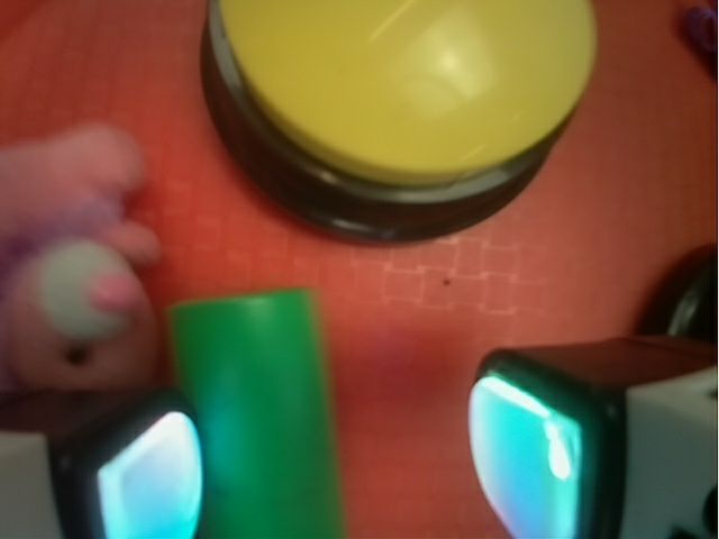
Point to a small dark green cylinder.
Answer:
[260, 416]

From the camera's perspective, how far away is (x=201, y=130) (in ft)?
0.273

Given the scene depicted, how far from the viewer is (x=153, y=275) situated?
80 mm

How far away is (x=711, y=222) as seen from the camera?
9.9 centimetres

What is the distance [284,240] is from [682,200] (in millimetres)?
114

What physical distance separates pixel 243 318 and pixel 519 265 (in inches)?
2.65

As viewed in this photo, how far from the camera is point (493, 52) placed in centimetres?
5.8

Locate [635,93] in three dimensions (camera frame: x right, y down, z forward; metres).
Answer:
(0.086, -0.053, 0.099)

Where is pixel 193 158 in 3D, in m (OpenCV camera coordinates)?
(-0.033, -0.026, 0.082)

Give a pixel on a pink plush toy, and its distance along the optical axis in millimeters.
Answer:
[67,281], 60 millimeters

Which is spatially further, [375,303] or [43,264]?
[375,303]

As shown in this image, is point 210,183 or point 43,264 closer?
point 43,264

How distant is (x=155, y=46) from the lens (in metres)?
0.082

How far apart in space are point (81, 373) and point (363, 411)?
57 millimetres

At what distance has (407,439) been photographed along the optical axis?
84 millimetres

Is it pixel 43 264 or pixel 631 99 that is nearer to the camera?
pixel 43 264

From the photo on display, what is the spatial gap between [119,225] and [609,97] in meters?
0.130

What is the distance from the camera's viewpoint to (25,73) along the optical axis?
0.078 meters

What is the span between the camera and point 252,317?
0.202 ft
